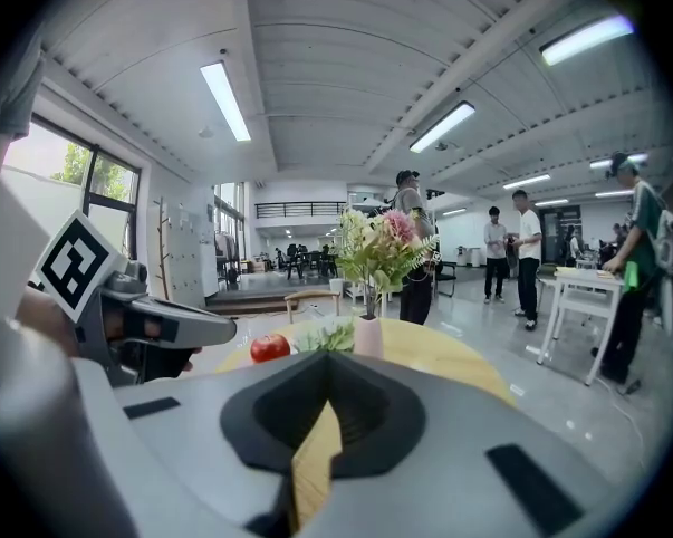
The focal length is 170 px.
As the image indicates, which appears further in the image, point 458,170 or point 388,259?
point 458,170

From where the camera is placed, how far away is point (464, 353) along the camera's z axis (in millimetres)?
316

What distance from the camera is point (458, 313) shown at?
2.16 meters

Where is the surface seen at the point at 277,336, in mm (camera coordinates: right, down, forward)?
(-122, 140, 323)

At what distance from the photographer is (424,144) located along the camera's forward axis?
1943 mm

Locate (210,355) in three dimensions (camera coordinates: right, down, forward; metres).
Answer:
(-1.305, 0.899, 1.382)

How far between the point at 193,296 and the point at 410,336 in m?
3.19

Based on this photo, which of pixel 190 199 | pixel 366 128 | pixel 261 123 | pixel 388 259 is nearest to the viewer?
pixel 388 259

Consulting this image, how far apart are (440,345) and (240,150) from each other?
11.613 ft

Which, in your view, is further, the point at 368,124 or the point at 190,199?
the point at 190,199

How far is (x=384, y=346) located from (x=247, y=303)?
3.09 meters

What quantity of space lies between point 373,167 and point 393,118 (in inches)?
45.85

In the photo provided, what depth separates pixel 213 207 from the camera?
3.67 m

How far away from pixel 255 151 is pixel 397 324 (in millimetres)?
3364

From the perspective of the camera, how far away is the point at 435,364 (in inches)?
11.79

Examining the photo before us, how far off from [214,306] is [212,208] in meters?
2.63

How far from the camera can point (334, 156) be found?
2.92 metres

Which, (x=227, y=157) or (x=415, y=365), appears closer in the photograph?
(x=415, y=365)

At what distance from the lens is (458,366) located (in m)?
0.28

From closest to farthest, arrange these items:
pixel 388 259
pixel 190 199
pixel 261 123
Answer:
pixel 388 259, pixel 261 123, pixel 190 199

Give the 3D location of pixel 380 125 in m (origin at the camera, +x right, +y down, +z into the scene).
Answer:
(0.663, -2.160, 2.052)

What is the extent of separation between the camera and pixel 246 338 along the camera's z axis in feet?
5.92

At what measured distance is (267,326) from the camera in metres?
2.19
